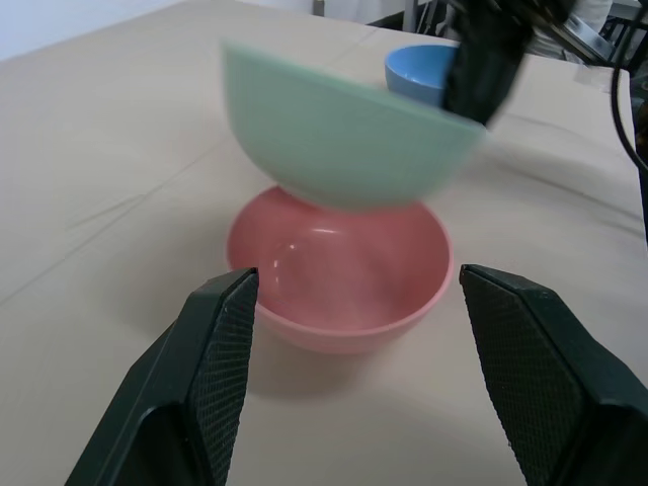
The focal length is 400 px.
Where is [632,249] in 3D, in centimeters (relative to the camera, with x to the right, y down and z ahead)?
(24.3, 0.4, 31.0)

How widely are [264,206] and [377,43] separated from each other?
1.726ft

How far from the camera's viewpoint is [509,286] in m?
0.079

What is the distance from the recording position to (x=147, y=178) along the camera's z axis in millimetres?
356

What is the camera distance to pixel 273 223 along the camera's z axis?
280mm

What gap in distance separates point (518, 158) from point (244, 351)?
1.297 feet

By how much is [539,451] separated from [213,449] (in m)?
0.054

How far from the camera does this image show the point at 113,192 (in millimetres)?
341

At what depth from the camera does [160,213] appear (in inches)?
12.69

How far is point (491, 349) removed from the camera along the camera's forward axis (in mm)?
85

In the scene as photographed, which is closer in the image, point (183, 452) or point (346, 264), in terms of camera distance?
point (183, 452)

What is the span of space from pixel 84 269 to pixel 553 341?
297mm

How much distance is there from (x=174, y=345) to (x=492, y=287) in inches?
2.54

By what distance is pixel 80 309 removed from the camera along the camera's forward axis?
0.833 feet

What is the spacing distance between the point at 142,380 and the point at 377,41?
0.734 m

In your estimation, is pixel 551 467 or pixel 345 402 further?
pixel 345 402

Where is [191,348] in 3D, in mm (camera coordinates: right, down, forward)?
(-21, 17, 65)

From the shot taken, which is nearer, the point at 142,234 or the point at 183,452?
the point at 183,452

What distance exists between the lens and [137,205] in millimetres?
329

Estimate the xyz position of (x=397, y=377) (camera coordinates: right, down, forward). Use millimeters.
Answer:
(40, 73, 220)

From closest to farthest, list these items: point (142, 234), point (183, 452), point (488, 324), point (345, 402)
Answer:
point (183, 452)
point (488, 324)
point (345, 402)
point (142, 234)

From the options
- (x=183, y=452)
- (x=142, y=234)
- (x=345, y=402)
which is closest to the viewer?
(x=183, y=452)

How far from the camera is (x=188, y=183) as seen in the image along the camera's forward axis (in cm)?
35.1
